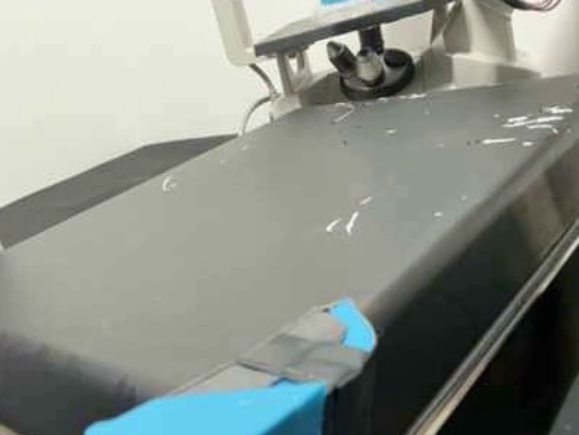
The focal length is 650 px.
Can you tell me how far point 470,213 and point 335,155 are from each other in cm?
13.1

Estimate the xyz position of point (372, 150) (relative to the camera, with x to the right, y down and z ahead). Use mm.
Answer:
(46, -37, 369)

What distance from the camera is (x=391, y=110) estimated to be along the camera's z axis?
1.487 ft

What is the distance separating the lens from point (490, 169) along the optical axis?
298mm

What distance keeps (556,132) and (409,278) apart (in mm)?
156

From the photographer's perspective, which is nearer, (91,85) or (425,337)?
(425,337)

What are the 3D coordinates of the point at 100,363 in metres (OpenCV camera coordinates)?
(-0.060, 0.047, 0.206)

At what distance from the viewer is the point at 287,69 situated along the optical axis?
0.631 metres

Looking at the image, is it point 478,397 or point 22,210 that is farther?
point 22,210

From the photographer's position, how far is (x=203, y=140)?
1.019m

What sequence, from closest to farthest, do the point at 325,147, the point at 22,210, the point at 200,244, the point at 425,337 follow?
the point at 425,337 < the point at 200,244 < the point at 325,147 < the point at 22,210

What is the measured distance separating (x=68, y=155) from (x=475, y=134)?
0.781 metres

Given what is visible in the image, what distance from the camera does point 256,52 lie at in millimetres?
622

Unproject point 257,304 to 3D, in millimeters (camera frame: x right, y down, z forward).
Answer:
(-11, 30, 221)

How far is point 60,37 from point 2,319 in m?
0.829

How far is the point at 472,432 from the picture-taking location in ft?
1.015

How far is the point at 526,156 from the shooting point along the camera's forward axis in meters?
0.308

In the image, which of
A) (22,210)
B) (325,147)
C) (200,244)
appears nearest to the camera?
(200,244)

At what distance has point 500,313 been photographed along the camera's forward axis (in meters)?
0.257

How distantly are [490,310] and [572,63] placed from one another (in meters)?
0.557

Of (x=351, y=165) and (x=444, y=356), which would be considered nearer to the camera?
(x=444, y=356)

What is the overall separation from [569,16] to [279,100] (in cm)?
31.9

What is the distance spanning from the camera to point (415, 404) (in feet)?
0.678
